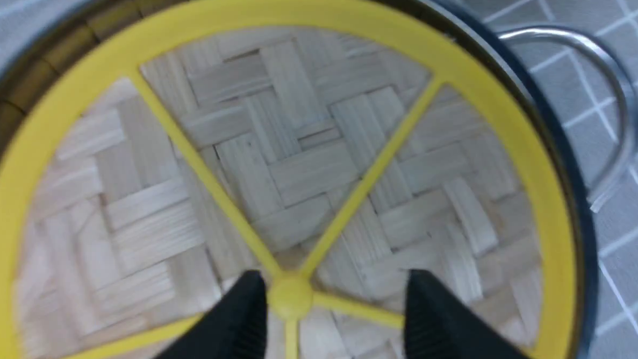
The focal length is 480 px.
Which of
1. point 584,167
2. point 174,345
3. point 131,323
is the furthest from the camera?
point 584,167

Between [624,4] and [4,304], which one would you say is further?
[624,4]

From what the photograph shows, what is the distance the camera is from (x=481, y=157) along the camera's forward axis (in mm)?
175

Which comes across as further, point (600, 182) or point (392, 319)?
point (600, 182)

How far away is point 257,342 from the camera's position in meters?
0.102

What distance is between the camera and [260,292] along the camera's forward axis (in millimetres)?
104

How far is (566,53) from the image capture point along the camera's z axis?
0.298m

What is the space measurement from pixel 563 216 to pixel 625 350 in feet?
0.516

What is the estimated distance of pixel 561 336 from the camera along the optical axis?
172mm

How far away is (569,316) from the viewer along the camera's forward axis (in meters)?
0.175

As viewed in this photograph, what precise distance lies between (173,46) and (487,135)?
0.381 feet

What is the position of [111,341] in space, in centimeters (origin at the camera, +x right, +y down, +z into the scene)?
(-6.6, 5.1, 15.5)

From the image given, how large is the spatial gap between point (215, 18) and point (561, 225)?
14.6 cm

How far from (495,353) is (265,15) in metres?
0.138

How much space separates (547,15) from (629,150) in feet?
0.313

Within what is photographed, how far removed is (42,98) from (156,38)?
0.047 meters

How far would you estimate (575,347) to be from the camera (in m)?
0.175

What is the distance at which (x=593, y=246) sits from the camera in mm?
187

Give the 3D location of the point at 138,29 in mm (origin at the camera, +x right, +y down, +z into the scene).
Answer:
(-62, -51, 169)

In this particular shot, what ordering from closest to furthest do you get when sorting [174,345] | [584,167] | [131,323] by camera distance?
[174,345] → [131,323] → [584,167]

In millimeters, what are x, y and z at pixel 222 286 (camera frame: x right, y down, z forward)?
(-31, 35, 157)

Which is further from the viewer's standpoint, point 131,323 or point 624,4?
point 624,4

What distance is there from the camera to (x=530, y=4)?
0.957 ft
